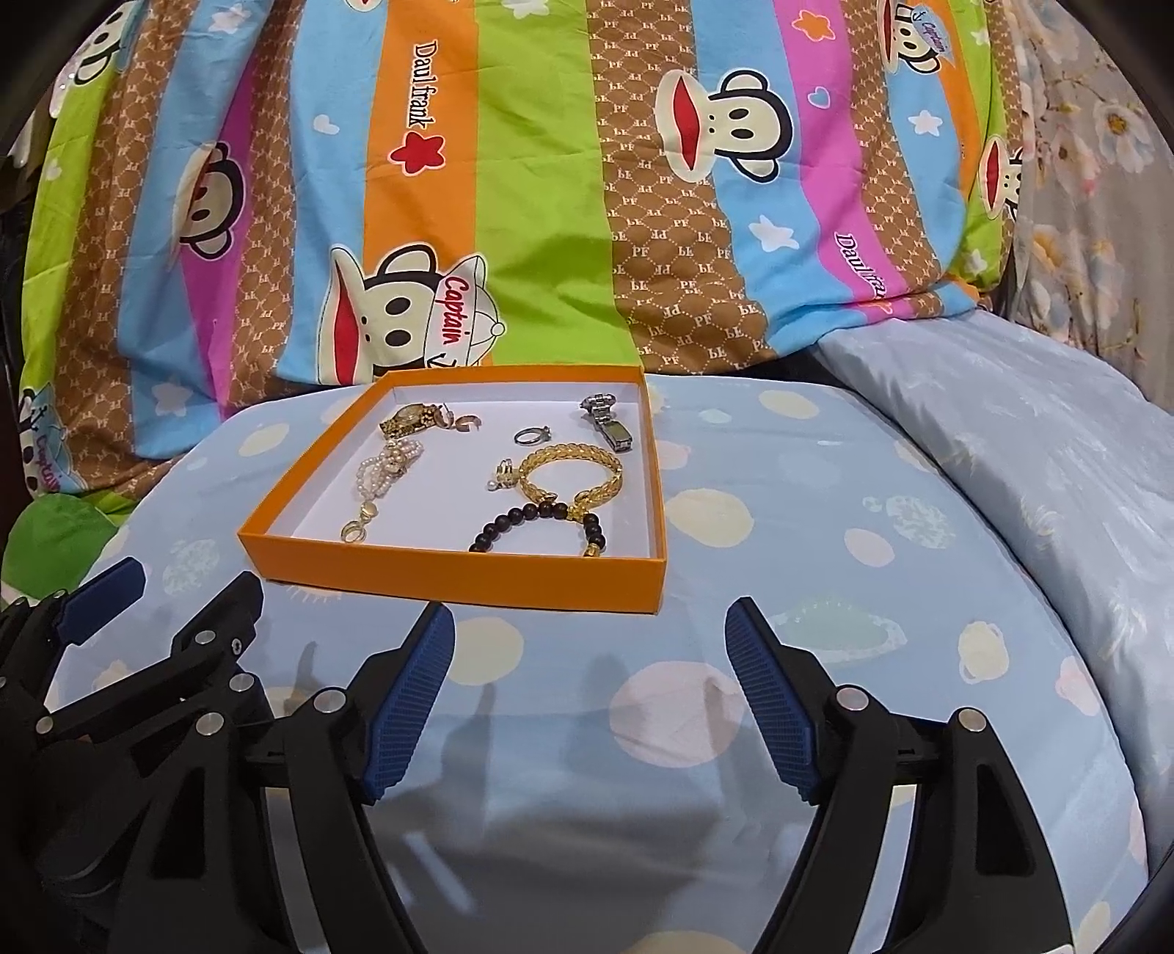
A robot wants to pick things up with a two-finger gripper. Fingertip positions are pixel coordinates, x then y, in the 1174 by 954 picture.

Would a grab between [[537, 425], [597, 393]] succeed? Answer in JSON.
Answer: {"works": false, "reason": "misses"}

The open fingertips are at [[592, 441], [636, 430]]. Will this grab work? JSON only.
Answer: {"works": true}

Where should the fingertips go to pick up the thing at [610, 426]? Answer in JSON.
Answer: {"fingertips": [[566, 437], [624, 401]]}

